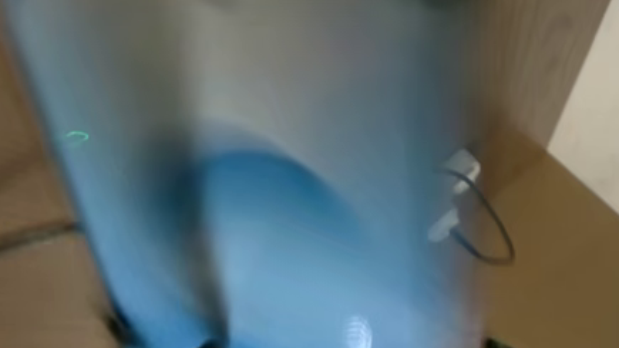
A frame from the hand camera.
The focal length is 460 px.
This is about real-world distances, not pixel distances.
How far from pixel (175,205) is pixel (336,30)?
118 mm

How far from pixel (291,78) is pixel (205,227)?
90 mm

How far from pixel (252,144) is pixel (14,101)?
104 mm

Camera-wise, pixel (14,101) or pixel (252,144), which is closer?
Pixel (14,101)

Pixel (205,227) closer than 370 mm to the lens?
Yes

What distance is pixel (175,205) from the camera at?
238 mm

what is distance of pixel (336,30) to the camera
234 mm

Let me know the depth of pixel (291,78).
233 mm

